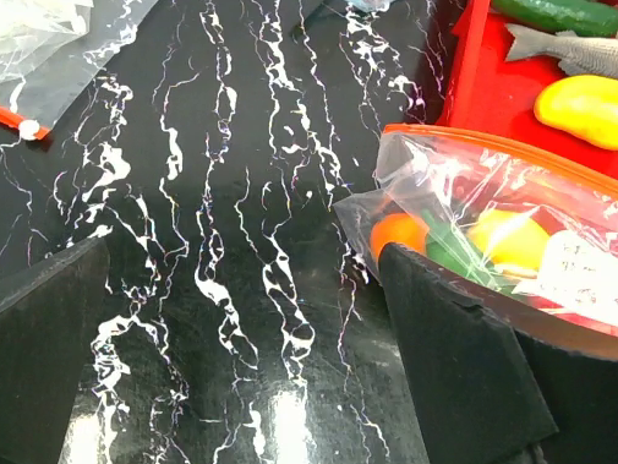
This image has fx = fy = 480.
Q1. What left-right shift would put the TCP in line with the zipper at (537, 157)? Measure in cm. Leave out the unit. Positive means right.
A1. 15.7

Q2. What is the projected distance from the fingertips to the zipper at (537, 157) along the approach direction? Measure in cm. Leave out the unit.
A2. 10.0

